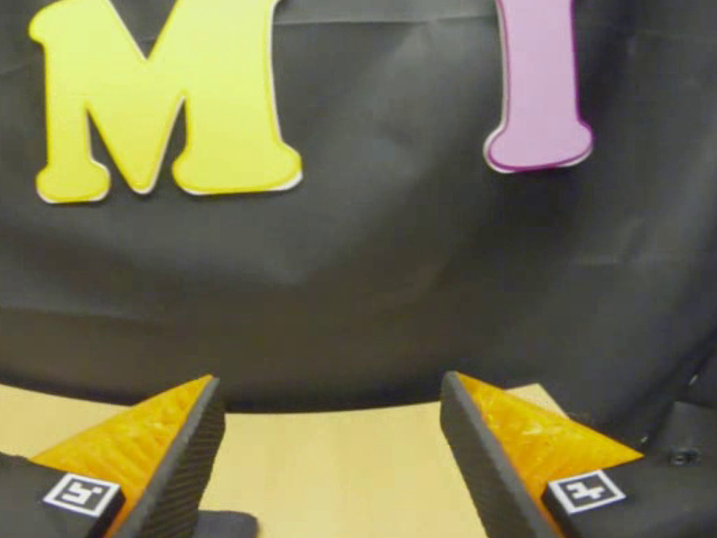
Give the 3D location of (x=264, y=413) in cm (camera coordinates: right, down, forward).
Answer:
(-13.7, 25.2, 62.2)

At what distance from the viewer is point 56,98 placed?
43.0cm

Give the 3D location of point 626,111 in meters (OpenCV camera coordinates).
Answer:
(0.378, -0.229, 0.488)

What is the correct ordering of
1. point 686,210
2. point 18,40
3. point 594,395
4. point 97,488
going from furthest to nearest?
1. point 594,395
2. point 686,210
3. point 18,40
4. point 97,488

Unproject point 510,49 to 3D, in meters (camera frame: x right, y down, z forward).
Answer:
(0.189, -0.290, 0.441)

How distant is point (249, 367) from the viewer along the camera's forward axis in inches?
23.13

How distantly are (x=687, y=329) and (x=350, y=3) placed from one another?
852 millimetres

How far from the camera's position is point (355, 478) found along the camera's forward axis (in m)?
0.469

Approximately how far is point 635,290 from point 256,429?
0.618 m

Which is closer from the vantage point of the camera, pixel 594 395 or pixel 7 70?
pixel 7 70

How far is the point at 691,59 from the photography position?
0.457 metres

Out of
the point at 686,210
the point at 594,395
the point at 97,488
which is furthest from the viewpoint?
the point at 594,395

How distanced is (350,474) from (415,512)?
10.1cm

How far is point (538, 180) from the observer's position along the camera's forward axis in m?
0.513

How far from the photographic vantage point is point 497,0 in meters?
0.420

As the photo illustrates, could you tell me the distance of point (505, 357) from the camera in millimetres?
629

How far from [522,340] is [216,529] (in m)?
0.498

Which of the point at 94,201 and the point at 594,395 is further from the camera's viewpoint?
the point at 594,395

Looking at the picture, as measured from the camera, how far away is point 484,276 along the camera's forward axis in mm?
566

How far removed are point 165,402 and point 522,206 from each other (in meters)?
0.505

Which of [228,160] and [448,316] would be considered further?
[448,316]

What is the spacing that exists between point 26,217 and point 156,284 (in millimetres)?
227

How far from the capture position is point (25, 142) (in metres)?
0.447
